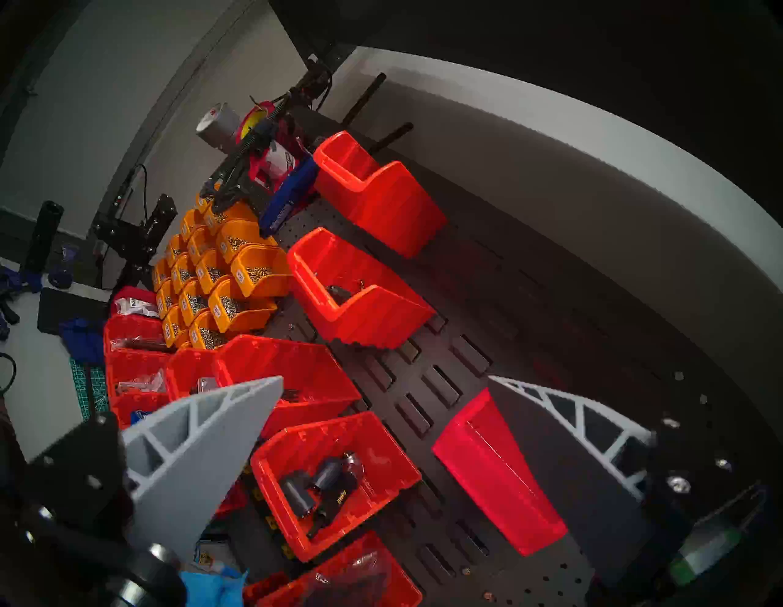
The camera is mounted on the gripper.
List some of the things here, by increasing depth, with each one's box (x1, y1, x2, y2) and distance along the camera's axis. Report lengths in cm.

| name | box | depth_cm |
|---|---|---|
| red storage bin | [432, 389, 567, 556] | 19.7 |
| clear plastic bag | [298, 550, 392, 607] | 26.6 |
| red storage bin | [288, 228, 435, 349] | 29.4 |
| red storage bin | [314, 131, 447, 259] | 30.5 |
| red storage bin | [250, 412, 421, 562] | 35.2 |
| red storage bin | [165, 348, 217, 401] | 39.9 |
| red storage bin | [215, 335, 361, 438] | 42.5 |
| orange storage bin | [208, 277, 277, 333] | 50.3 |
| orange storage bin | [231, 245, 293, 297] | 52.8 |
| orange storage bin | [216, 219, 277, 264] | 56.8 |
| orange storage bin | [196, 249, 230, 294] | 57.0 |
| orange storage bin | [162, 305, 188, 348] | 57.1 |
| orange storage bin | [178, 280, 209, 326] | 57.4 |
| orange storage bin | [187, 226, 214, 265] | 60.9 |
| orange storage bin | [204, 202, 258, 236] | 61.4 |
| orange storage bin | [156, 278, 176, 319] | 62.3 |
| orange storage bin | [171, 253, 196, 294] | 62.8 |
| orange storage bin | [165, 233, 187, 268] | 67.7 |

